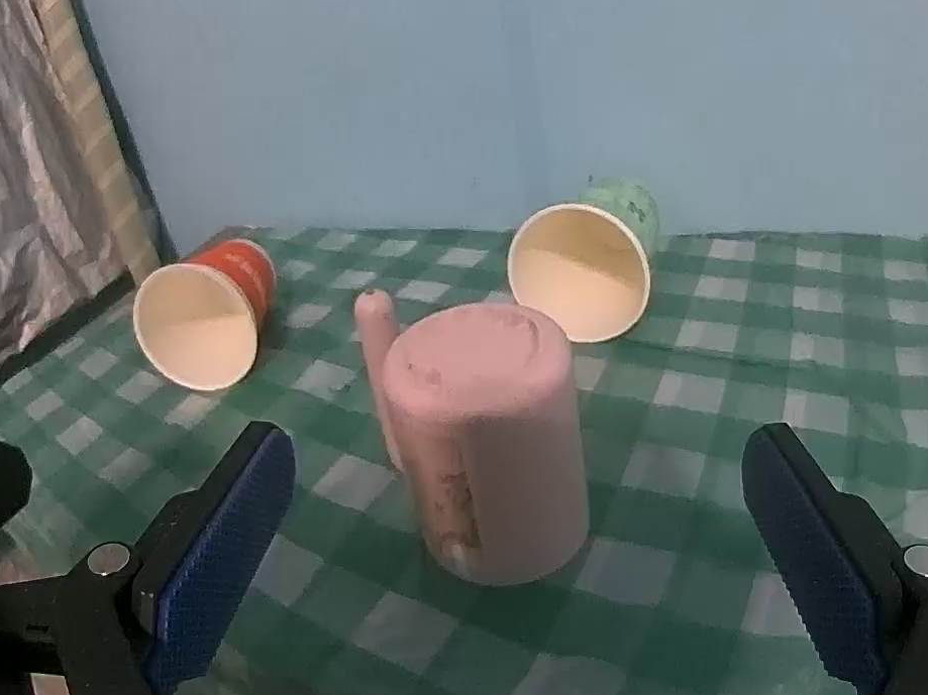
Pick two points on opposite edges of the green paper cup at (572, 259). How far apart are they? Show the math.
Real size ~ 8.6 cm
Edge pixels: (507, 254), (651, 267)
Size in pixels = sqrt((651 - 507)**2 + (267 - 254)**2) = 145 px
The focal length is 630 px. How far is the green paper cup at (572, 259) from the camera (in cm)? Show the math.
Distance from the camera = focal length * real size / size in pixels = 630 * 8.6 / 145 = 37.4 cm
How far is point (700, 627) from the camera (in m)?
0.20
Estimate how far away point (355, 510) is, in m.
0.27
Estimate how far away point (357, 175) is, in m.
0.57
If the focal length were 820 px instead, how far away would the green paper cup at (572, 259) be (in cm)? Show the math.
Distance from the camera = focal length * real size / size in pixels = 820 * 8.6 / 145 = 48.6 cm
